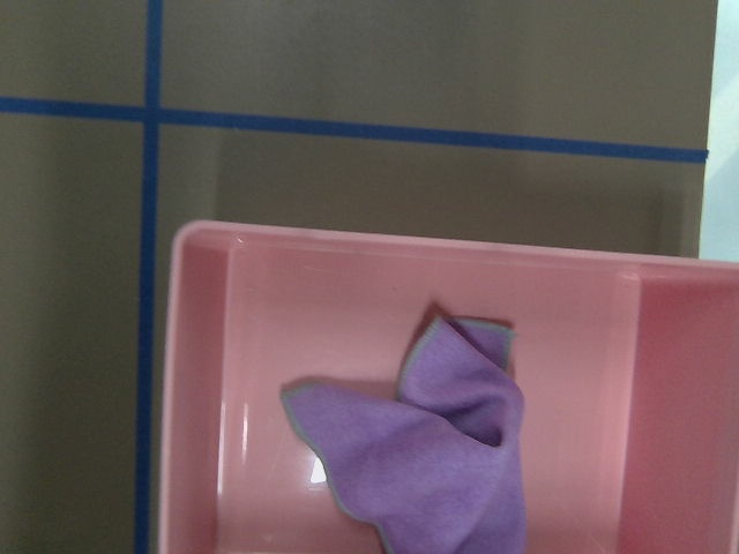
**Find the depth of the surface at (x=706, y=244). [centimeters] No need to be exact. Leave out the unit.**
40

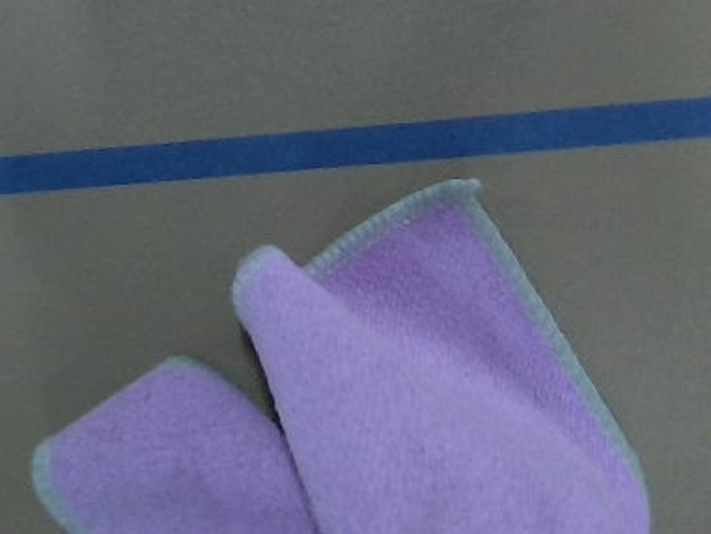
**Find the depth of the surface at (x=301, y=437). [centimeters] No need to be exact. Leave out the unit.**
20

